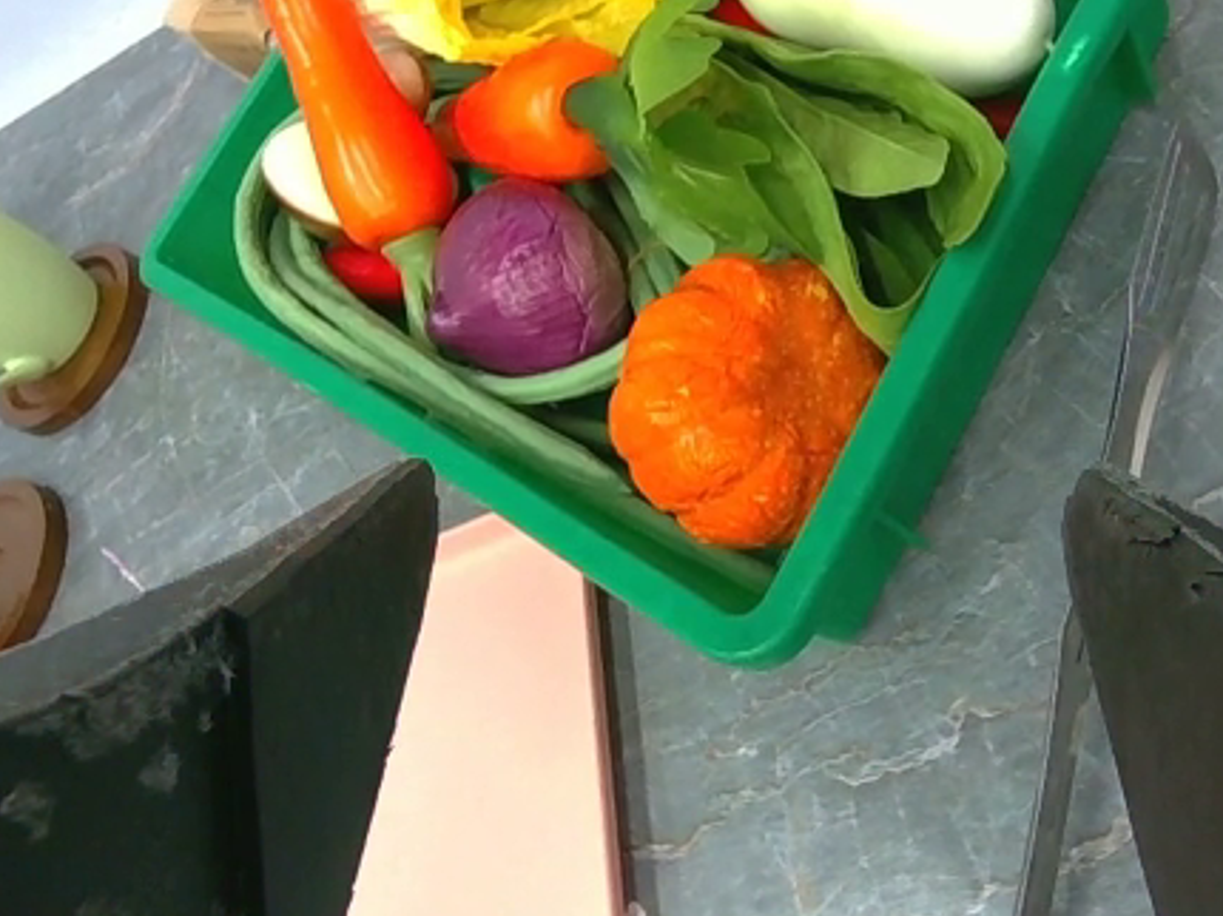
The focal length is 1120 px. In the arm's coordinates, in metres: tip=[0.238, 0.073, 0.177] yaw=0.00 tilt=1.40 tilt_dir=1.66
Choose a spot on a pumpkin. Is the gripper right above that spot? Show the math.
Pumpkin: at (749, 371)
Where the gripper would land: (1076, 704)
Gap right in the image ~ -0.052 m
Gap up in the image ~ 0.074 m
Image right, in the arm's axes = (cos(yaw), sin(yaw)) = (cos(0.00), sin(0.00)) = (1.000, 0.000)
Image up, in the arm's axes = (-sin(yaw), cos(yaw)) = (0.000, 1.000)
Move = gap right * image right + gap up * image up = -0.052 * (1.000, 0.000) + 0.074 * (0.000, 1.000) = (-0.052, 0.074) m
Goal = tip + move = (0.238, 0.073) + (-0.052, 0.074) = (0.186, 0.147) m
Distance to move = sqrt((-0.052)**2 + 0.074**2) = 0.090 m
Lined up (within 0.02 m)? 0.090 >= 0.02, so no
